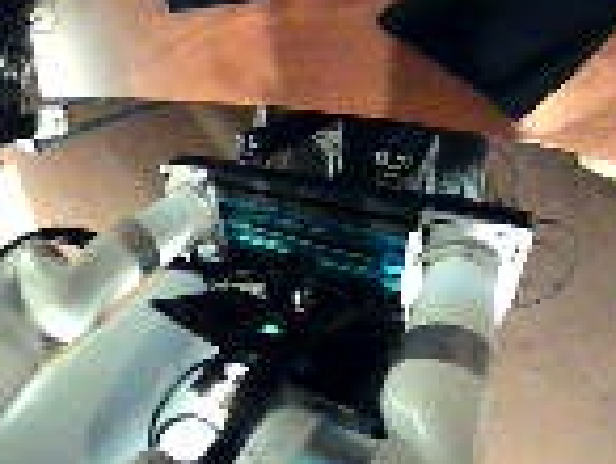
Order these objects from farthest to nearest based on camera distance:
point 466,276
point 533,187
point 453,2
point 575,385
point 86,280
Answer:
point 575,385 > point 533,187 > point 86,280 > point 466,276 > point 453,2

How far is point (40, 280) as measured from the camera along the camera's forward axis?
0.349 m

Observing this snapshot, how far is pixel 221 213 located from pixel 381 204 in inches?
11.44

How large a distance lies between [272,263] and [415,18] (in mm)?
434

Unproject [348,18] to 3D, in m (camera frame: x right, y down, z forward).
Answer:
(0.034, -0.187, 0.241)

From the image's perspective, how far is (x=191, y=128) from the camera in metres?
1.482

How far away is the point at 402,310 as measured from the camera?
45.2 cm

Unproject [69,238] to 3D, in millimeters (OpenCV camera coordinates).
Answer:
(-399, 21, 464)

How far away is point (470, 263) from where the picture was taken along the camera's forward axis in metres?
0.335

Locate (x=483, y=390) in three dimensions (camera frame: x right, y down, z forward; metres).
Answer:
(0.142, 0.136, 0.231)

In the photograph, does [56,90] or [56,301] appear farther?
[56,90]

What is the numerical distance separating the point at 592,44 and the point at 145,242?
0.561 metres

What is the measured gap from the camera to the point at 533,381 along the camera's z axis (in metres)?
1.279

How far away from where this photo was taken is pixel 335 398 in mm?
377

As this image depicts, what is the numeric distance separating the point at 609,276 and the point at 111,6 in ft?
5.215

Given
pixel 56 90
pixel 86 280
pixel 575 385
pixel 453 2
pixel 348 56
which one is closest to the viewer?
pixel 453 2

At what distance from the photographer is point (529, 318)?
1137 millimetres

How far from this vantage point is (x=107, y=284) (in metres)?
0.403

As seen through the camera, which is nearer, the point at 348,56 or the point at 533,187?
the point at 348,56

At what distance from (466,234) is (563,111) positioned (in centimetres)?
17.8

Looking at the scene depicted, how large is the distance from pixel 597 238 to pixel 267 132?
1.134 meters

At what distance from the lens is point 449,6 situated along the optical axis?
0.193 metres

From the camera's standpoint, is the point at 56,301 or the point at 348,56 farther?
the point at 56,301
